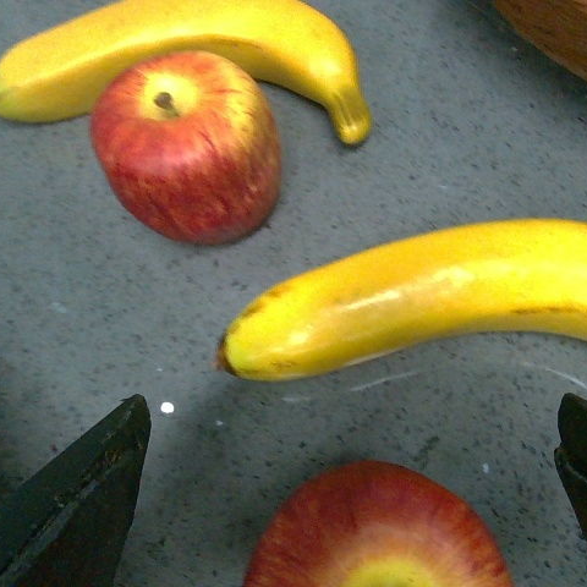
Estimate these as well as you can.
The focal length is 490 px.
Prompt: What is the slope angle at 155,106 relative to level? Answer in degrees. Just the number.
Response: 3

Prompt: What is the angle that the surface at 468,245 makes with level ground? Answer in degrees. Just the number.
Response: 10

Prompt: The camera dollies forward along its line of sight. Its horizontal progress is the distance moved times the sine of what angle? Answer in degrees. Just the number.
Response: 26

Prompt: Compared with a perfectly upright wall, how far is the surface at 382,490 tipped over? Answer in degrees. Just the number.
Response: 64

